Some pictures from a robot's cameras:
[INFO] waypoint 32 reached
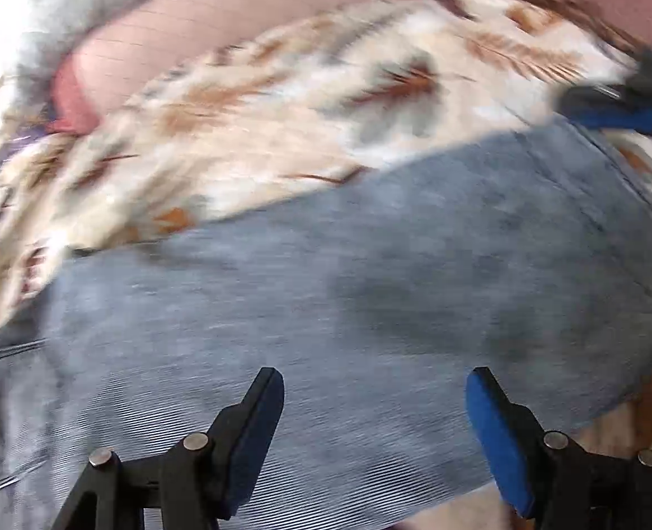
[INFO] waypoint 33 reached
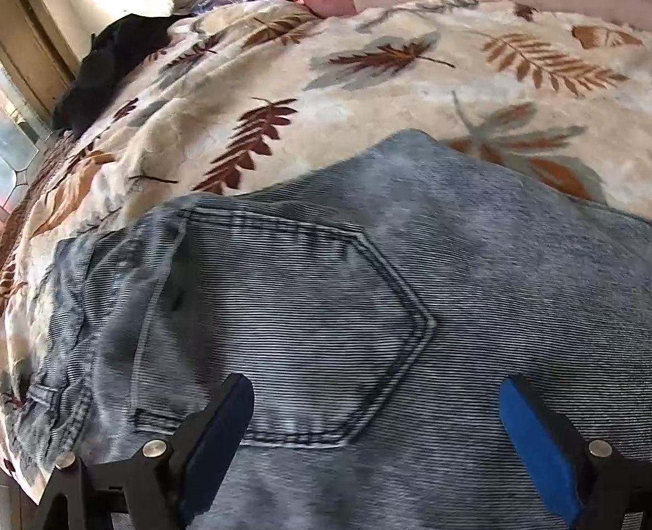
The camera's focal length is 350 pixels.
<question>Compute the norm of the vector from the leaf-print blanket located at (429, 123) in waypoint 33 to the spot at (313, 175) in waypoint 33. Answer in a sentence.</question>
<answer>The distance of the leaf-print blanket located at (429, 123) in waypoint 33 from the spot at (313, 175) in waypoint 33 is about 0.105 meters.</answer>
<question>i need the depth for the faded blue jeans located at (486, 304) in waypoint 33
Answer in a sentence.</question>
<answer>The range from the camera to the faded blue jeans located at (486, 304) in waypoint 33 is 0.131 meters.</answer>
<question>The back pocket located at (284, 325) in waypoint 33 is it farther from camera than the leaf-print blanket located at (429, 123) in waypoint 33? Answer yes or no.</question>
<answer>No.</answer>
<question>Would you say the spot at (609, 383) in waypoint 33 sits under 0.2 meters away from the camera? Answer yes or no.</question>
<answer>Yes.</answer>
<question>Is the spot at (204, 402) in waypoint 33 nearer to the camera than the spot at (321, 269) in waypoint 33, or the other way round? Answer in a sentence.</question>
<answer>The nearer to the camera, of the spot at (321, 269) in waypoint 33 and the spot at (204, 402) in waypoint 33, is the spot at (204, 402) in waypoint 33.</answer>
